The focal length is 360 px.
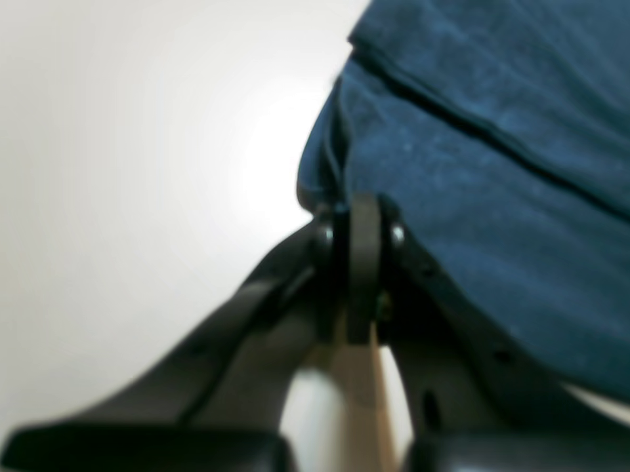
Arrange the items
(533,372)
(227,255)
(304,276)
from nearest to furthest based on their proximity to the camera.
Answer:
(533,372), (304,276), (227,255)

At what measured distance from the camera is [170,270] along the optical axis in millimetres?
124

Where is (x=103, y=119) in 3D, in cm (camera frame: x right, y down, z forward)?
(-7.7, -4.3, 13.9)

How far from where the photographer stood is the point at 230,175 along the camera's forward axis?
5.37 inches

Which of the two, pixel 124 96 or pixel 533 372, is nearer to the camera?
pixel 533 372

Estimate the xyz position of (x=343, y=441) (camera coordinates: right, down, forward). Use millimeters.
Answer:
(9, 67, 114)

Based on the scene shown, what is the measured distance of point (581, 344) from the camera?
0.132 metres

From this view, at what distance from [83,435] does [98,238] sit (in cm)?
9.7

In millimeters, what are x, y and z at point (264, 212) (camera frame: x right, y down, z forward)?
(-18, -9, 133)

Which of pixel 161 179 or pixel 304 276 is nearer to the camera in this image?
pixel 304 276

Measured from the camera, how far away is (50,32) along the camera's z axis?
148 mm

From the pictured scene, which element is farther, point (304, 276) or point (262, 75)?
point (262, 75)

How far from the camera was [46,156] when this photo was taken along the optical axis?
133 mm

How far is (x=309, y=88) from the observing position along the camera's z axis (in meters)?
0.151

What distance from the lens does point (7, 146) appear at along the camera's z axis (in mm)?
132

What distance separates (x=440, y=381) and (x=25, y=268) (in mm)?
129

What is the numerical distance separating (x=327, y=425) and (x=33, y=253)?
0.110 m

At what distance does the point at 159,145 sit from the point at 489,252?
135 millimetres

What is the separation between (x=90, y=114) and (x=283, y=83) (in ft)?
0.238

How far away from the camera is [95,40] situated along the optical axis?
14.9 cm

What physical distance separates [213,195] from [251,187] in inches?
0.53

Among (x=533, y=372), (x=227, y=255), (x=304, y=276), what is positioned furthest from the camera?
(x=227, y=255)

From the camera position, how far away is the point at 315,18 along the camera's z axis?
0.530ft
